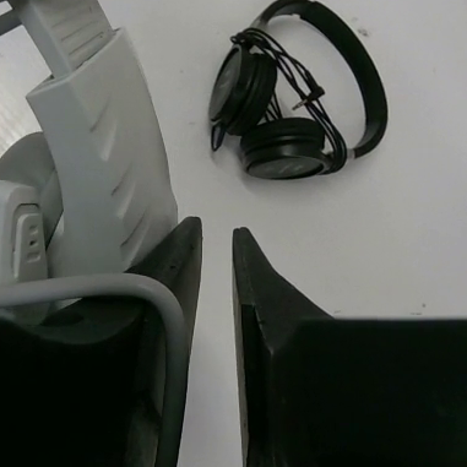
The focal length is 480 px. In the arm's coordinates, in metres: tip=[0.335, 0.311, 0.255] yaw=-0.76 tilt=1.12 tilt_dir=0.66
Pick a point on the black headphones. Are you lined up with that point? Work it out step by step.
Black headphones: pixel (283, 147)
Where the gripper would land if lowered vertically: (138, 266)
Error right in the image: about 0.097 m
Error up in the image: about 0.087 m
Image right, in the arm's axes = (cos(yaw), sin(yaw)) = (cos(-0.76), sin(-0.76)) = (0.725, -0.689)
Image up, in the arm's axes = (-sin(yaw), cos(yaw)) = (0.689, 0.725)
Move = error right * image right + error up * image up = 0.097 * (0.725, -0.689) + 0.087 * (0.689, 0.725) = (0.130, -0.004) m
Goal = tip + move = (0.335, 0.311) + (0.130, -0.004) = (0.465, 0.307) m
Length of the move = sqrt(0.130^2 + (-0.004)^2) = 0.130 m
Lined up (within 0.02 m)? 0.130 >= 0.02, so no
